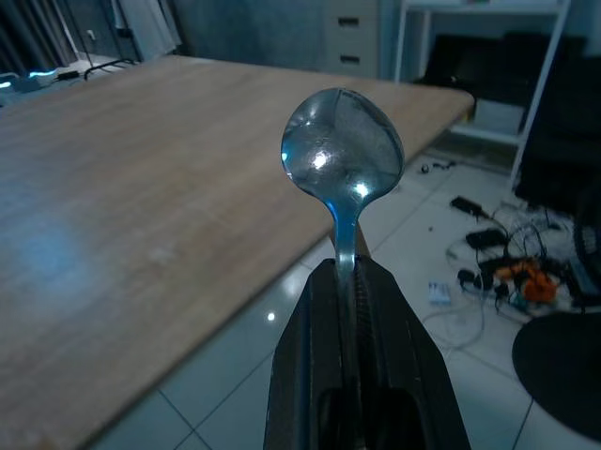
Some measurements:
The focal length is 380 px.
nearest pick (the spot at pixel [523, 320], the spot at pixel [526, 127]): the spot at pixel [523, 320]
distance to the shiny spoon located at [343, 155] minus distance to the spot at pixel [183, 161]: -270mm
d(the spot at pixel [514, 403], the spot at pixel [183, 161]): 835mm
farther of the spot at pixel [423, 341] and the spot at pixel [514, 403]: the spot at pixel [514, 403]
